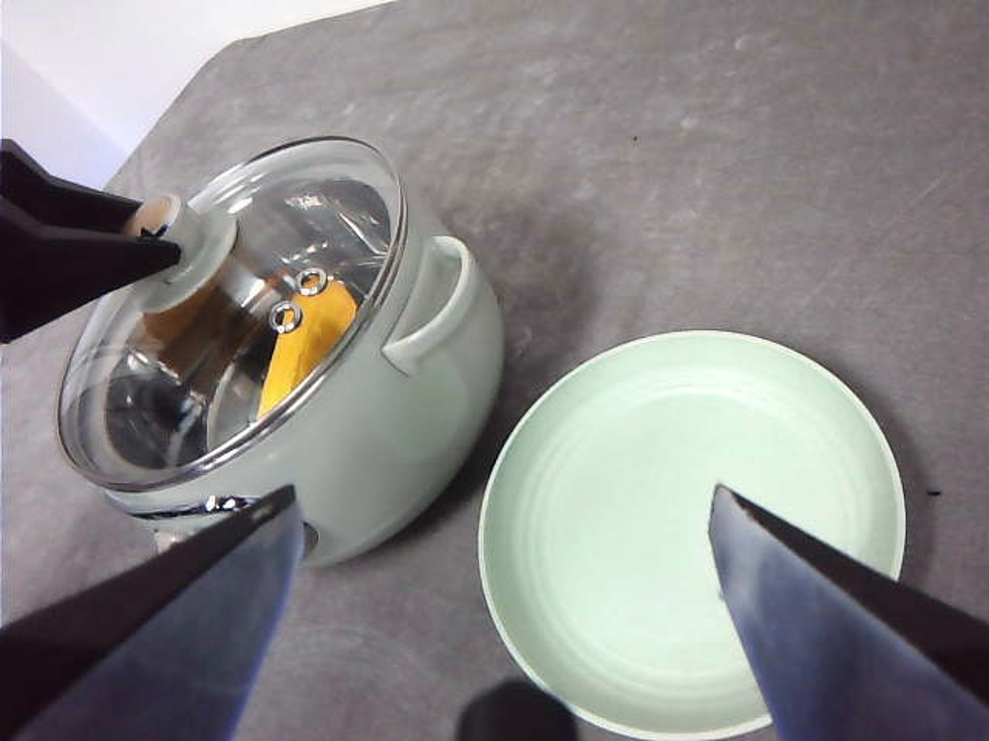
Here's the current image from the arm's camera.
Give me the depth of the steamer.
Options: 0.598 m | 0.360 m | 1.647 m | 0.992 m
0.360 m
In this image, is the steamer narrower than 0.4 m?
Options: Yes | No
Yes
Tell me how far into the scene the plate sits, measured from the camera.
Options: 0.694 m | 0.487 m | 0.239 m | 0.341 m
0.341 m
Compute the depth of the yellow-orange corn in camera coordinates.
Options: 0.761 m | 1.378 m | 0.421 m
0.421 m
